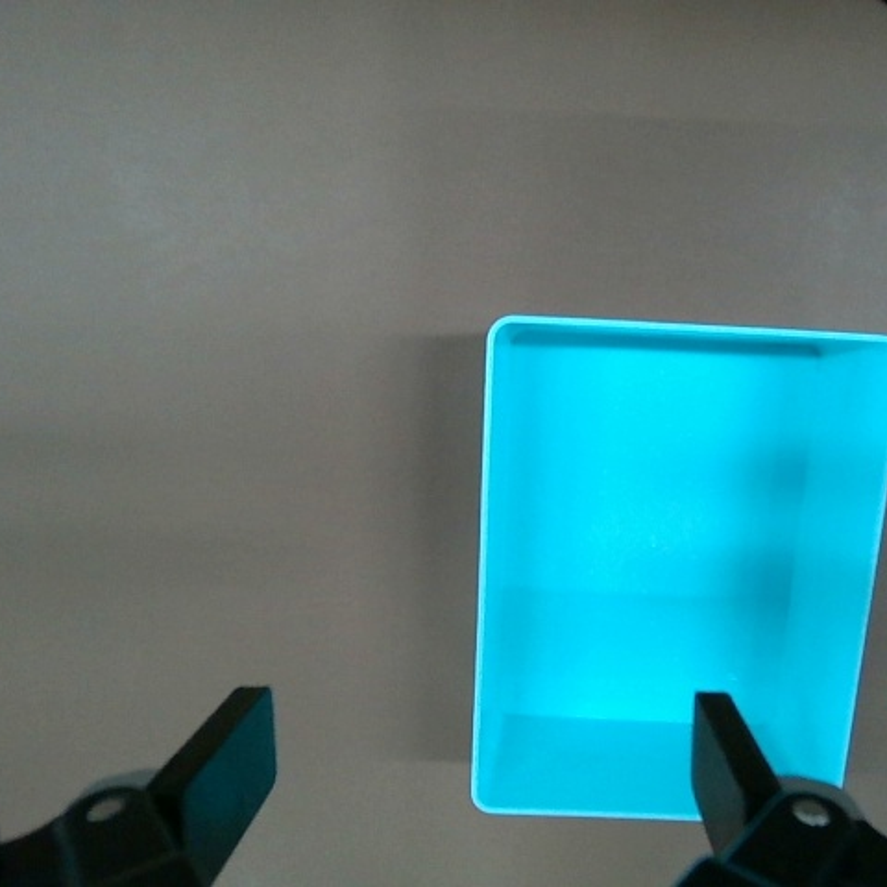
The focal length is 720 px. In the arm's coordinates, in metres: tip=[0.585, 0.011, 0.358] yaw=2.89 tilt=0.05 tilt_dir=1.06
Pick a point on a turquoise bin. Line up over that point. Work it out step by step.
Turquoise bin: at (679, 553)
Going straight down, the gripper lands at: (523, 449)
Gap right in the picture ≈ 0.113 m
Gap up in the picture ≈ -0.077 m
Picture right, in the arm's axes = (cos(yaw), sin(yaw)) = (cos(2.89), sin(2.89)) = (-0.969, 0.249)
Picture up, in the arm's axes = (-sin(yaw), cos(yaw)) = (-0.249, -0.969)
Move = gap right * picture right + gap up * picture up = 0.113 * (-0.969, 0.249) + (-0.077) * (-0.249, -0.969) = (-0.090, 0.103) m
Target = tip + move = (0.585, 0.011) + (-0.090, 0.103) = (0.495, 0.114) m
Length of the move = sqrt((-0.090)^2 + 0.103^2) = 0.137 m
Lined up before moving (within 0.02 m)? 0.137 >= 0.02, so no
